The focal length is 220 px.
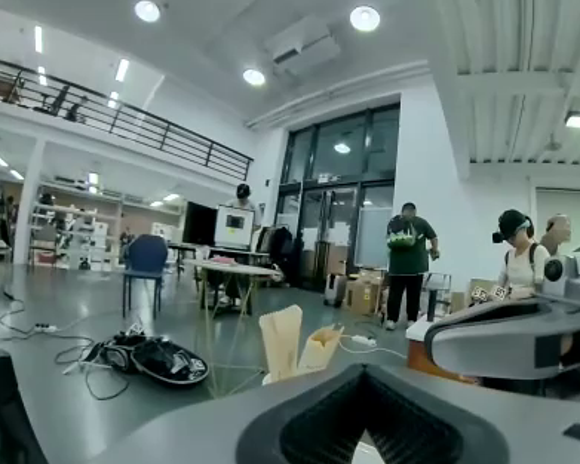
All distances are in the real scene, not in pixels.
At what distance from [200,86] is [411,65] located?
5384 millimetres

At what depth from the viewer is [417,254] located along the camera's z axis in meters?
2.31

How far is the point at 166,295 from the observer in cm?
323.8

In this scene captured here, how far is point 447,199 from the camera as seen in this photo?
307.6 cm

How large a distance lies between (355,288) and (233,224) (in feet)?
6.67

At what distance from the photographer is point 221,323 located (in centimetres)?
227.3

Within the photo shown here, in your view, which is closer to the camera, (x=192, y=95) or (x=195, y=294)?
(x=195, y=294)

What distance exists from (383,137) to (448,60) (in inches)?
138.75

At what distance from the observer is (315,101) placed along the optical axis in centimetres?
536.2

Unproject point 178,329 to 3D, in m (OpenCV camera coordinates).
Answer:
(-1.048, 0.848, 1.950)

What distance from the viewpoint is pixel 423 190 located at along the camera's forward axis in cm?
338.5

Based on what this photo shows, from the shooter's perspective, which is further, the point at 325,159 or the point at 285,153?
the point at 285,153

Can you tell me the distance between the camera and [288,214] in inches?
237.45

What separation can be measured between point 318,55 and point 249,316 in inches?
207.18

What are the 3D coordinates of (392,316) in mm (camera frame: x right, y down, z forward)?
(1228, 1055, 2440)

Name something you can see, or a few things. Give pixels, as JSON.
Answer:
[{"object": "floor", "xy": [156, 430]}]

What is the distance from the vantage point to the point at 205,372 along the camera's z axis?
1132 mm

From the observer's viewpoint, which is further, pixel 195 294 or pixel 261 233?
pixel 261 233
